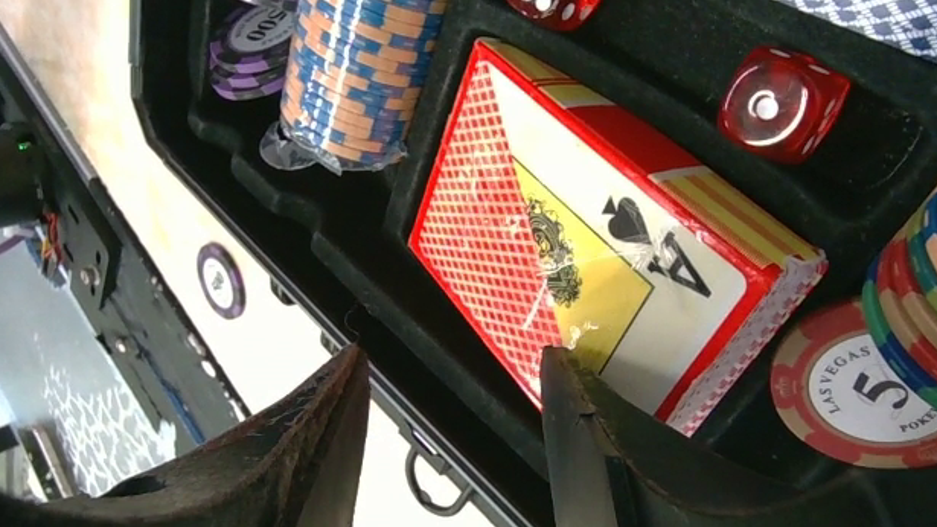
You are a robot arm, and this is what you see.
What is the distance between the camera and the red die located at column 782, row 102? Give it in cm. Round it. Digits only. 12
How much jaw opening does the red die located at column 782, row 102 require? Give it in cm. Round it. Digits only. 2
